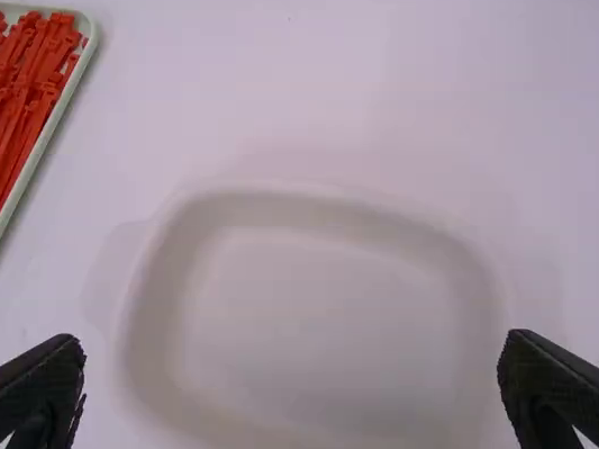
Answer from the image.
[request] Tell me the along-axis distance from the gripper's tips to the white dish near (312,304).
(A) 130mm (B) 72mm
[reply] A
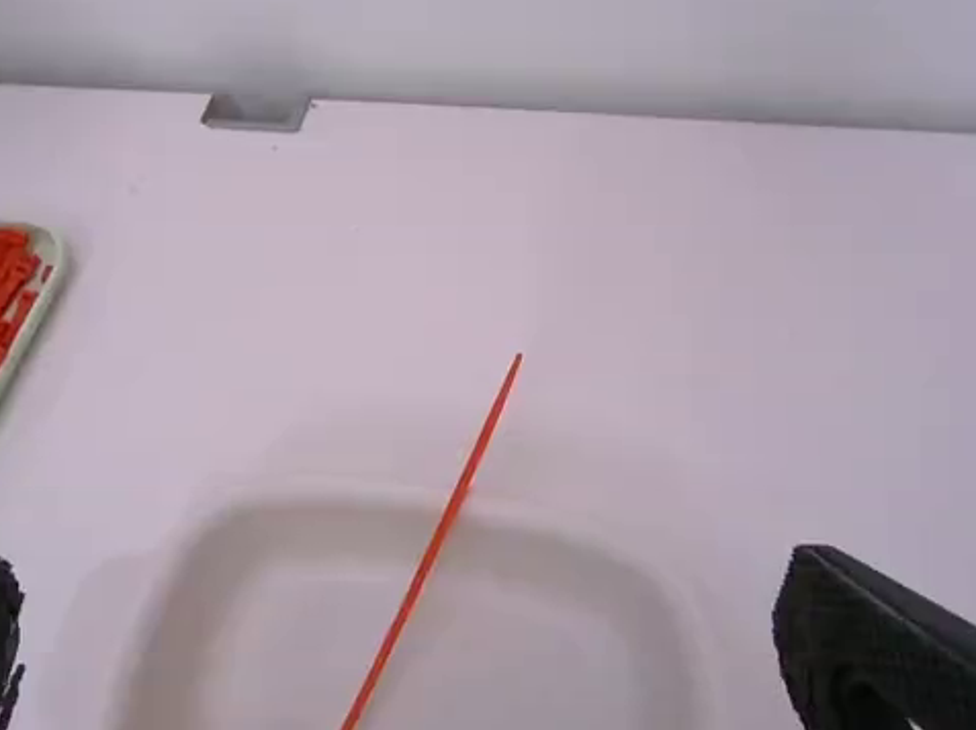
[request] Tell me the along-axis distance from the gripper's tips to the bowl near (598,618).
(A) 139mm (B) 284mm (C) 69mm (D) 577mm
[reply] A
